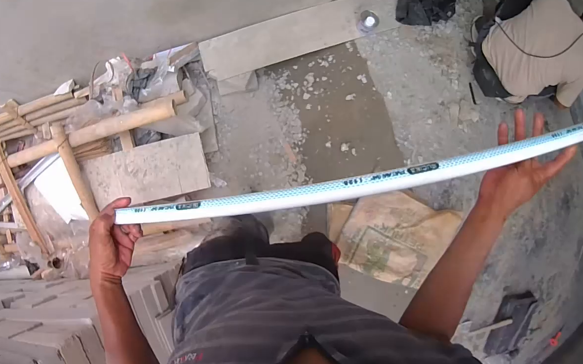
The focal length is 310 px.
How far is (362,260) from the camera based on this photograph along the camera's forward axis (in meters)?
1.32

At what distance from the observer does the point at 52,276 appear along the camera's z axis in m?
1.14

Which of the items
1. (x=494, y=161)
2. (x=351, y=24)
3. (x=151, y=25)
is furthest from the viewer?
(x=351, y=24)

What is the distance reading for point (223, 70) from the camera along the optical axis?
4.194ft

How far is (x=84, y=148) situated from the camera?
1088 mm

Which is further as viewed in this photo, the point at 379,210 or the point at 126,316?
the point at 379,210

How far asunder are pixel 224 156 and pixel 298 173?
366 millimetres

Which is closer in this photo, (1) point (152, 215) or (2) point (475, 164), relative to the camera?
(2) point (475, 164)

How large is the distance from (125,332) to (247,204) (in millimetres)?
292

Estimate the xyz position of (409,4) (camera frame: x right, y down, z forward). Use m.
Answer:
(0.586, -0.824, 1.196)

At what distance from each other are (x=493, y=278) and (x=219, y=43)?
5.891 ft

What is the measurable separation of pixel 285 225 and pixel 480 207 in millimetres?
1099

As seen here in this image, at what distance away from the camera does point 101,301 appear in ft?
1.25

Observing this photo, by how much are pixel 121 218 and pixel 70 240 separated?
3.647 feet

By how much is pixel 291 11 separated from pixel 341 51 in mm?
315

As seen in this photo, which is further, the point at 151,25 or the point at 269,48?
the point at 269,48

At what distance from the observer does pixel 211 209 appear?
38.8 cm

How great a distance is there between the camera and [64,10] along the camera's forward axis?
0.73 meters

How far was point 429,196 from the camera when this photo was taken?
1309 mm

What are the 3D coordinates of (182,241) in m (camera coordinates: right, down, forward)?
(-0.491, 0.282, 1.316)

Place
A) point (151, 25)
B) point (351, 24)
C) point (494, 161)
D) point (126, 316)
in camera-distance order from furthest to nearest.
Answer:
1. point (351, 24)
2. point (151, 25)
3. point (126, 316)
4. point (494, 161)

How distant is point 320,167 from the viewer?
1.42m

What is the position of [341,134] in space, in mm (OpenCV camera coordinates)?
(232, -217, 1388)
